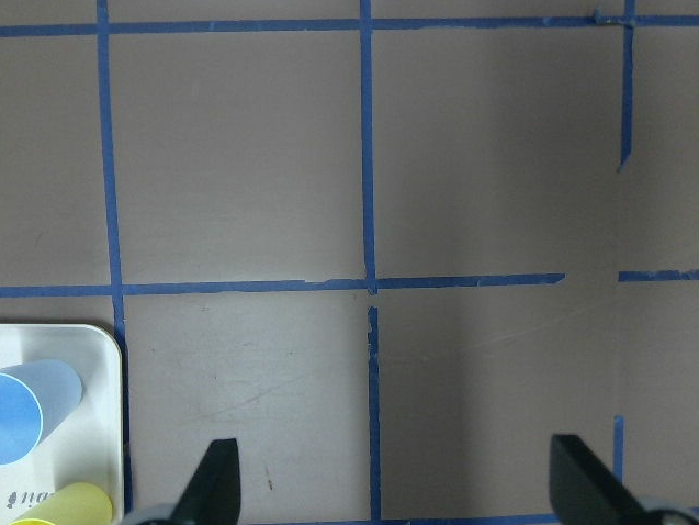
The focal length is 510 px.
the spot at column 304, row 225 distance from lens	482 millimeters
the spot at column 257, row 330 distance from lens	488 millimeters
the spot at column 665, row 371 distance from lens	497 millimeters
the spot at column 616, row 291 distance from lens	491 millimeters
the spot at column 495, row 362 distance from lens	494 millimeters
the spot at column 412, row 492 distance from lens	502 millimeters
